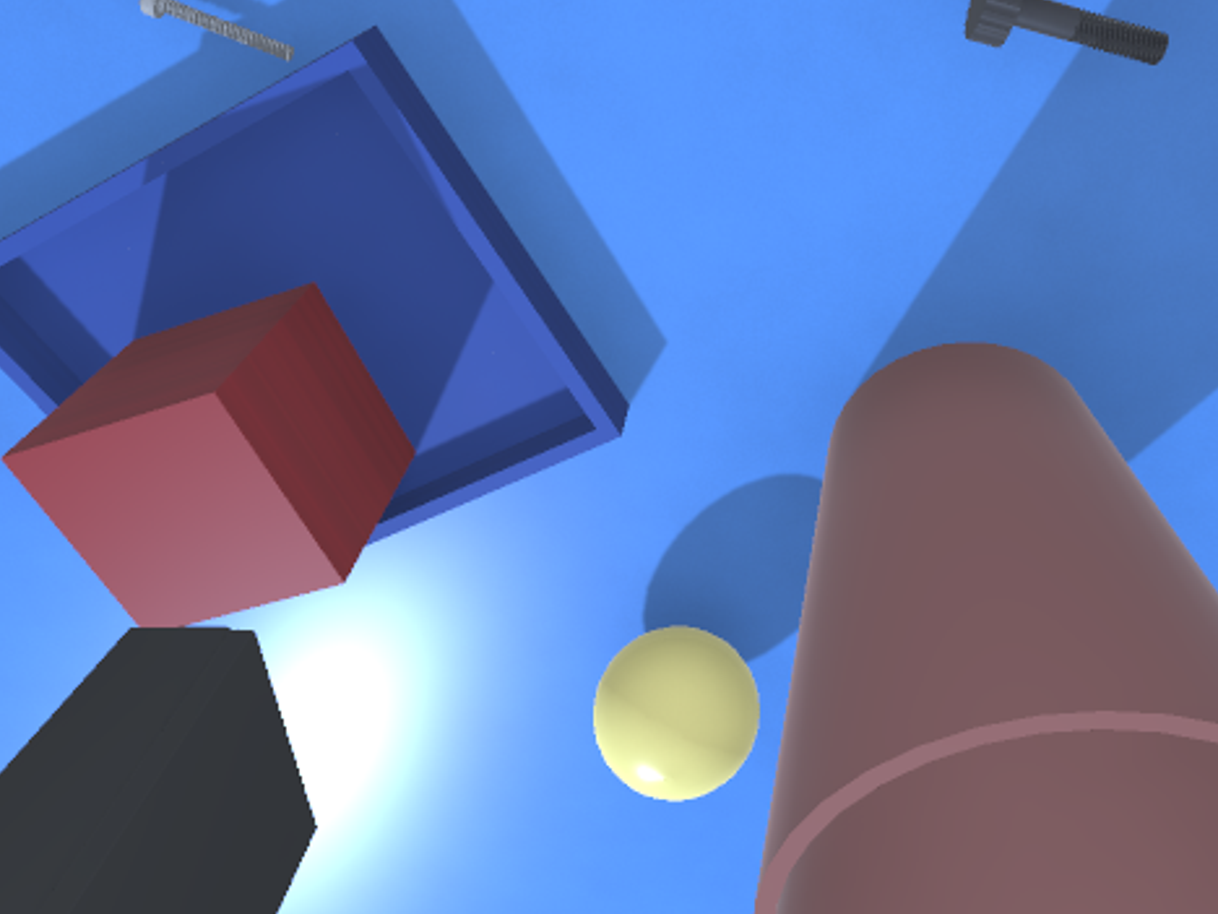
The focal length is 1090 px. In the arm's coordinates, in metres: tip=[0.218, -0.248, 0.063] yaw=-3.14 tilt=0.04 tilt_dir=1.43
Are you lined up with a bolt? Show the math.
Bolt: pixel (1050, 16)
Going straight down, the gripper lands at: (803, 165)
Offset right in the image: about 0.044 m
Offset up in the image: about 0.030 m
Image right, in the arm's axes = (cos(yaw), sin(yaw)) = (cos(-3.14), sin(-3.14)) = (-1.000, -0.002)
Image up, in the arm's axes = (-sin(yaw), cos(yaw)) = (0.002, -1.000)
Move = offset right * image right + offset up * image up = 0.044 * (-1.000, -0.002) + 0.030 * (0.002, -1.000) = (-0.044, -0.030) m
Target = tip + move = (0.218, -0.248) + (-0.044, -0.030) = (0.174, -0.278) m
Distance to move = sqrt((-0.044)^2 + (-0.030)^2) = 0.053 m
Lined up (within 0.02 m)? 0.053 >= 0.02, so no
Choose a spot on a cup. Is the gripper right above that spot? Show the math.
Cup: pixel (1011, 631)
Going straight down, the gripper lands at: (803, 165)
Offset right in the image: about 0.027 m
Offset up in the image: about -0.030 m
Image right, in the arm's axes = (cos(yaw), sin(yaw)) = (cos(-3.14), sin(-3.14)) = (-1.000, -0.002)
Image up, in the arm's axes = (-sin(yaw), cos(yaw)) = (0.002, -1.000)
Move = offset right * image right + offset up * image up = 0.027 * (-1.000, -0.002) + (-0.030) * (0.002, -1.000) = (-0.027, 0.030) m
Target = tip + move = (0.218, -0.248) + (-0.027, 0.030) = (0.191, -0.218) m
Distance to move = sqrt((-0.027)^2 + 0.030^2) = 0.040 m
Lined up (within 0.02 m)? 0.040 >= 0.02, so no
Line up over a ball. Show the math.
Ball: pixel (675, 712)
Going straight down, the gripper lands at: (803, 165)
Offset right in the image: about -0.030 m
Offset up in the image: about -0.114 m
Image right, in the arm's axes = (cos(yaw), sin(yaw)) = (cos(-3.14), sin(-3.14)) = (-1.000, -0.002)
Image up, in the arm's axes = (-sin(yaw), cos(yaw)) = (0.002, -1.000)
Move = offset right * image right + offset up * image up = -0.030 * (-1.000, -0.002) + (-0.114) * (0.002, -1.000) = (0.030, 0.114) m
Target = tip + move = (0.218, -0.248) + (0.030, 0.114) = (0.248, -0.134) m
Distance to move = sqrt(0.030^2 + 0.114^2) = 0.118 m
Already lined up (within 0.02 m)? 0.118 >= 0.02, so no
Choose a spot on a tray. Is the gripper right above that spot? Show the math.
Tray: pixel (329, 233)
Going straight down, the gripper lands at: (803, 165)
Offset right in the image: about -0.096 m
Offset up in the image: about -0.011 m
Image right, in the arm's axes = (cos(yaw), sin(yaw)) = (cos(-3.14), sin(-3.14)) = (-1.000, -0.002)
Image up, in the arm's axes = (-sin(yaw), cos(yaw)) = (0.002, -1.000)
Move = offset right * image right + offset up * image up = -0.096 * (-1.000, -0.002) + (-0.011) * (0.002, -1.000) = (0.096, 0.011) m
Target = tip + move = (0.218, -0.248) + (0.096, 0.011) = (0.314, -0.237) m
Distance to move = sqrt(0.096^2 + 0.011^2) = 0.097 m
Lined up (within 0.02 m)? 0.097 >= 0.02, so no
